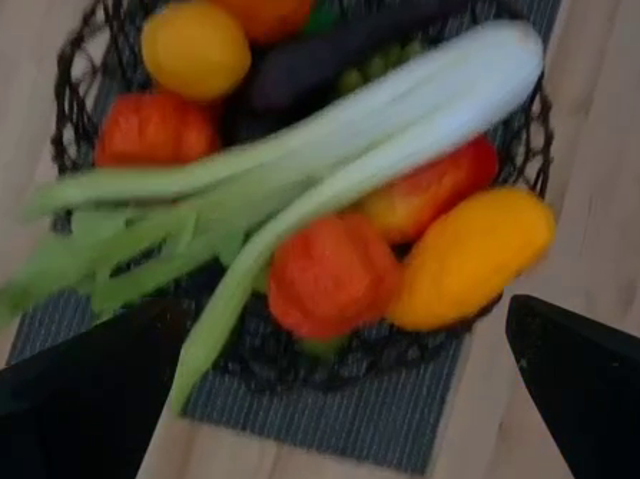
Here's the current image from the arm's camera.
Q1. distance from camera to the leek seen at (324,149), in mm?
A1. around 261 mm

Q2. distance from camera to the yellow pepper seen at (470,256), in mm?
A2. around 263 mm

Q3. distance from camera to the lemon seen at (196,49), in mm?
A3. around 257 mm

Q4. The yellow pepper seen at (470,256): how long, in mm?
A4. around 112 mm

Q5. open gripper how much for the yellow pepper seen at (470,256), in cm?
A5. around 5.6 cm

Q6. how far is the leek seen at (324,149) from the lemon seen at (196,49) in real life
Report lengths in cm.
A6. around 9.0 cm

